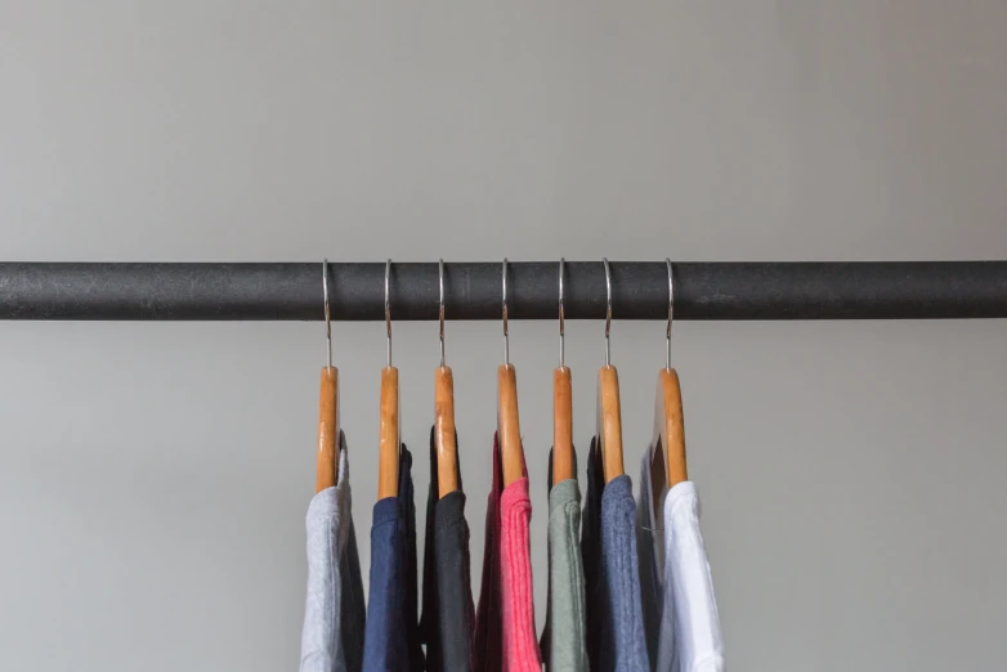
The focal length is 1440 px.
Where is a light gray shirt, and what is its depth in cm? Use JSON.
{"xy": [649, 563], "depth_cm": 115.1}
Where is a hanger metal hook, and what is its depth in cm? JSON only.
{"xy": [670, 314], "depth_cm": 112.1}
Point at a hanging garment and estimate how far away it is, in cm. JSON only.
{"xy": [446, 578], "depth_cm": 102.1}
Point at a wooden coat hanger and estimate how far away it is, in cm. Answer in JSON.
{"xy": [668, 421], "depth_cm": 108.8}
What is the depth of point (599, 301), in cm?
111.6
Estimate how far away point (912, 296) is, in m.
1.120
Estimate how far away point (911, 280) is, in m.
1.121
